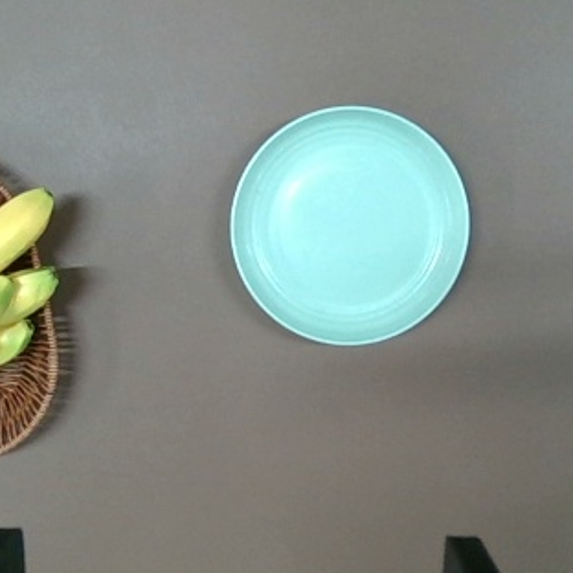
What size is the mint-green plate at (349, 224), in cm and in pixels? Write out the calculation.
Actual size: about 19.8 cm
Edges: (350, 107), (350, 344)
Size in the image = 344 - 107 = 237 px
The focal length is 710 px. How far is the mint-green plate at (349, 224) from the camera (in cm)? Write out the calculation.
Distance = focal length * actual size / size in the image = 710 * 19.8 / 237 = 59.3 cm
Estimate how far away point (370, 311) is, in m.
0.621
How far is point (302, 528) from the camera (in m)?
0.669
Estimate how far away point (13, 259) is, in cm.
56.5
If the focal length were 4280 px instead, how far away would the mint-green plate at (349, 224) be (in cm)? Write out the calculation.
Distance = focal length * actual size / size in the image = 4280 * 19.8 / 237 = 357.6 cm
